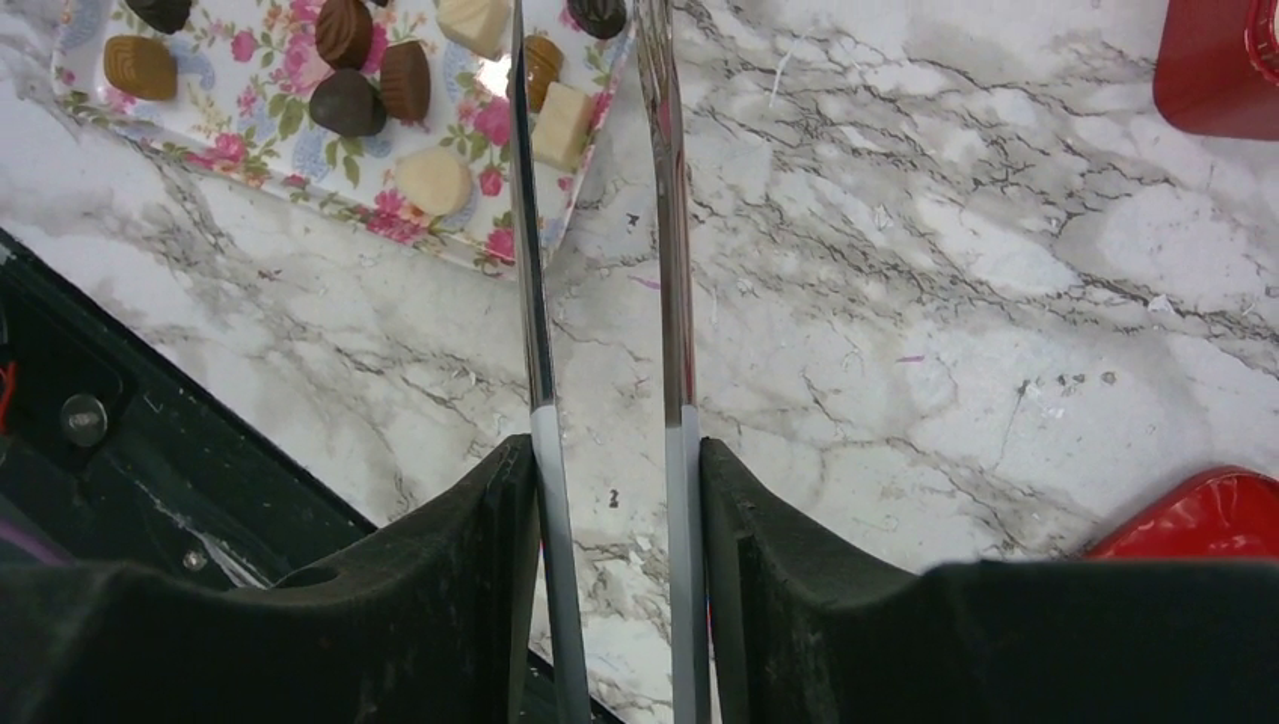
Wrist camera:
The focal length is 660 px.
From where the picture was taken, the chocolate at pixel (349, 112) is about 31 cm away.
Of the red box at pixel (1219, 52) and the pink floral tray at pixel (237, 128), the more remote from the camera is the pink floral tray.
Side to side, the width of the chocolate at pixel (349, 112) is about 3 cm.
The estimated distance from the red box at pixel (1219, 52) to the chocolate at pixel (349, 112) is 36 cm.
